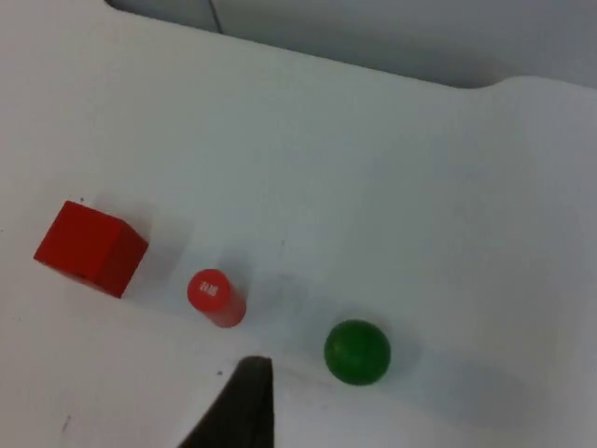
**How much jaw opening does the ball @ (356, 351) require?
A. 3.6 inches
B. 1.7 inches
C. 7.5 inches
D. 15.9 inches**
B. 1.7 inches

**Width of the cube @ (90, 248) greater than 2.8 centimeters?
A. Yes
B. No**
A. Yes

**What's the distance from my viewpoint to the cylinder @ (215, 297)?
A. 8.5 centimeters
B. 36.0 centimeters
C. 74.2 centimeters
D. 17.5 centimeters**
B. 36.0 centimeters

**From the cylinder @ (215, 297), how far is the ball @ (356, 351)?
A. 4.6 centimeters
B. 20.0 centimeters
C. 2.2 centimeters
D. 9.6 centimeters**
D. 9.6 centimeters

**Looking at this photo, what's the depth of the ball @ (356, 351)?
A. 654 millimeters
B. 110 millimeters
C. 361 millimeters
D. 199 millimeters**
C. 361 millimeters

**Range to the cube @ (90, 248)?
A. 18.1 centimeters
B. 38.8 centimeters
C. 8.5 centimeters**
B. 38.8 centimeters

